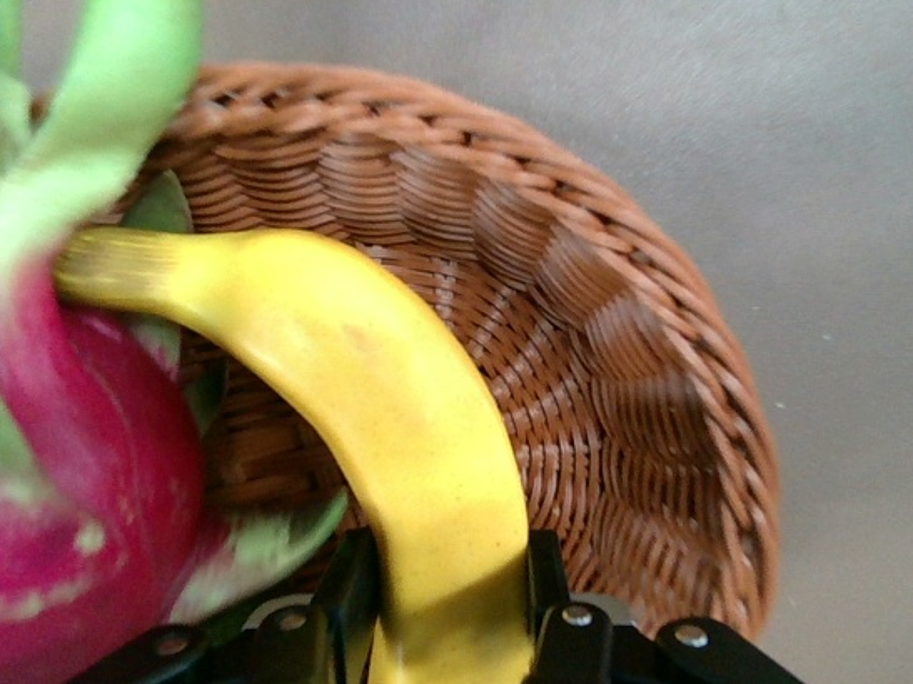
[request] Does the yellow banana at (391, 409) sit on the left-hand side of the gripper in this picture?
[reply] yes
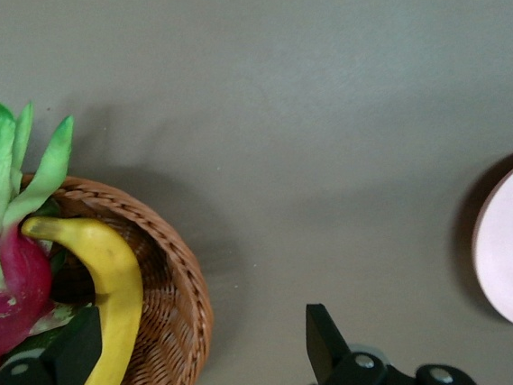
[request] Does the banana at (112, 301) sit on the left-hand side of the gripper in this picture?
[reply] yes
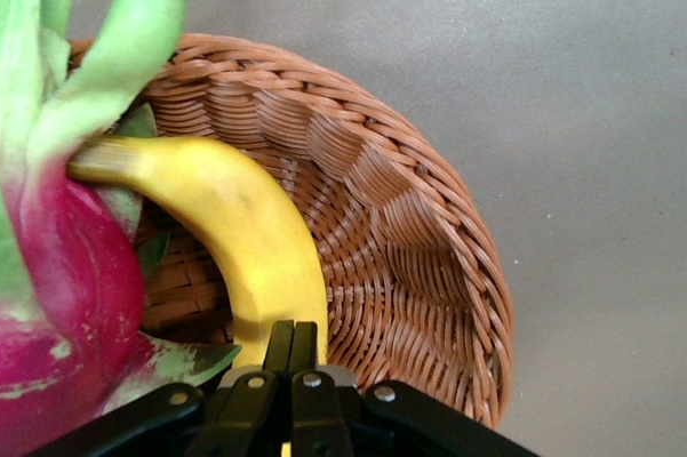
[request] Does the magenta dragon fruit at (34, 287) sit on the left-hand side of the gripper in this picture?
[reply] yes
